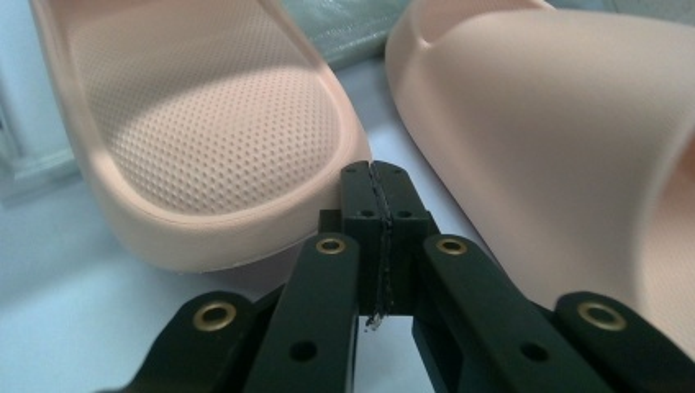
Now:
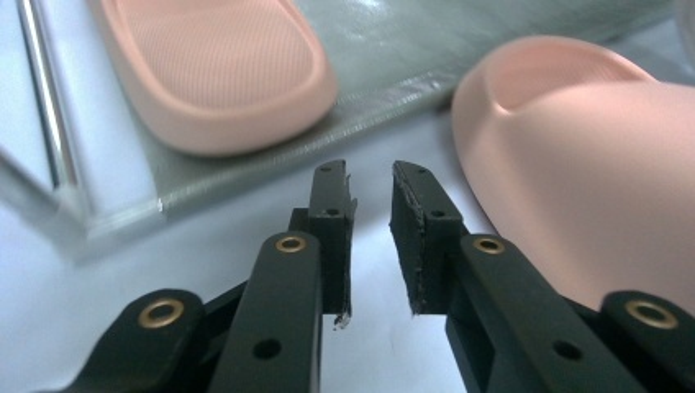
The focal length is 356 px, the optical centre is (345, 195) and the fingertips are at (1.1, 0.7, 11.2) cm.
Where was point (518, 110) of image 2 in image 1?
[438, 41]
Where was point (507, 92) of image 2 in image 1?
[431, 29]
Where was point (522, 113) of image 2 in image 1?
[441, 43]
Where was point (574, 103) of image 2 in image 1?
[485, 29]
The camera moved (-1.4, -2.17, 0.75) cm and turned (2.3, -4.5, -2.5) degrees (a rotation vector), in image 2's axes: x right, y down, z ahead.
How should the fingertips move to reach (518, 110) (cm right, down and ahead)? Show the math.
Same point in image 1: (438, 41)
Lens distortion: small
Corrected for the turn = (438, 41) rotated by (-2.3, 4.5, 2.5) degrees = (473, 59)
Parallax in y = 59 - 110 = -51 px
Pixels from centre = 59 - 195 = -136 px
Depth = (focal length * move down - pixels from centre * move ahead) / parallax = (356 * (-2.17) - (-136) * 0.75) / (-51) = (-772.52 - (-102)) / (-51) = -670.52 / (-51) = 13.1 cm
Right of the camera = (x - centre x) * depth / focal length = (518 - 345) * 13.1 / 356 = 6.4 cm
Down from the camera = (y - centre y) * depth / focal length = (110 - 195) * 13.1 / 356 = -3.1 cm
Offset = (right, down, depth) - fingertips = (6.4, -3.1, 13.1) - (1.1, 0.7, 11.2) = (5.3, -3.8, 1.9) cm
Between the fingers? no
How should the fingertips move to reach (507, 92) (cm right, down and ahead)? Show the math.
Same point in image 1: (431, 29)
Lens distortion: small
Corrected for the turn = (431, 29) rotated by (-2.3, 4.5, 2.5) degrees = (466, 47)
Parallax in y = 47 - 92 = -45 px
Pixels from centre = 47 - 195 = -148 px
Depth = (focal length * move down - pixels from centre * move ahead) / parallax = (356 * (-2.17) - (-148) * 0.75) / (-45) = (-772.52 - (-111)) / (-45) = -661.52 / (-45) = 14.7 cm
Right of the camera = (x - centre x) * depth / focal length = (507 - 345) * 14.7 / 356 = 6.7 cm
Down from the camera = (y - centre y) * depth / focal length = (92 - 195) * 14.7 / 356 = -4.3 cm
Offset = (right, down, depth) - fingertips = (6.7, -4.3, 14.7) - (1.1, 0.7, 11.2) = (5.6, -5.0, 3.5) cm
Between the fingers? no
